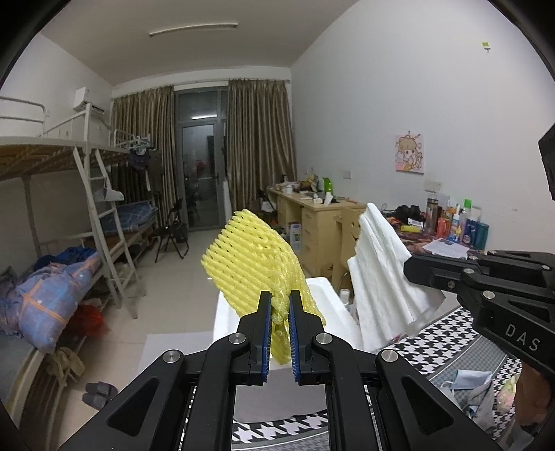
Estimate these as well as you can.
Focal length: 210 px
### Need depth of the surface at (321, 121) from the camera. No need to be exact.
I'd say 255 cm.

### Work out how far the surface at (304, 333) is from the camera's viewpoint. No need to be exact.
I'd say 8 cm.

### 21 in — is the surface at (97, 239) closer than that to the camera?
no

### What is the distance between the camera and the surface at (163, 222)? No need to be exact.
Depth: 332 cm.

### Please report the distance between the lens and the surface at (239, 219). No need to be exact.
Around 17 cm.

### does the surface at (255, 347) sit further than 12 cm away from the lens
no

